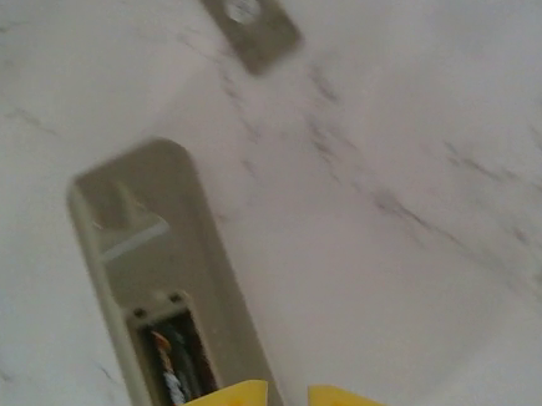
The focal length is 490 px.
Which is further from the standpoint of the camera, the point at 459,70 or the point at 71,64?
the point at 71,64

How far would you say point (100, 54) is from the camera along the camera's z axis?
202mm

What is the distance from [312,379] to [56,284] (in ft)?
0.349

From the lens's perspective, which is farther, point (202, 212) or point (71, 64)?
point (71, 64)

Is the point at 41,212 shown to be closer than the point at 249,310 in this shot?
No

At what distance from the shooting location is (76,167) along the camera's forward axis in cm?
19.8

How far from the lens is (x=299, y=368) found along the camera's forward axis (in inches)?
6.59

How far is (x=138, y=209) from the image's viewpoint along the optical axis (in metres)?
0.165

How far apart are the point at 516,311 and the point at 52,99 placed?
19.3 cm

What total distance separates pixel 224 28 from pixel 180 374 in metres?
0.126

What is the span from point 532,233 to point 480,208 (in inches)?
0.70

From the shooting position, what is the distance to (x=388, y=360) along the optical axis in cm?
16.1

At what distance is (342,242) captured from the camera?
0.169 meters

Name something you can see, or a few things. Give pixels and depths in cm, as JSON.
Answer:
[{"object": "loose cover", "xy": [242, 3], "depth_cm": 18.7}, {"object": "marble table", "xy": [510, 165], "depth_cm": 15.9}]

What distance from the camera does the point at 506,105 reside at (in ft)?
0.530

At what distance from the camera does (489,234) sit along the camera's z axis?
158 millimetres

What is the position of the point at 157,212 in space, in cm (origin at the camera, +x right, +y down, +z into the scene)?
(-3.8, 0.3, 16.5)

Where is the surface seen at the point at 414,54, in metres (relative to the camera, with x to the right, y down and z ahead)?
(0.050, -0.052, 0.171)
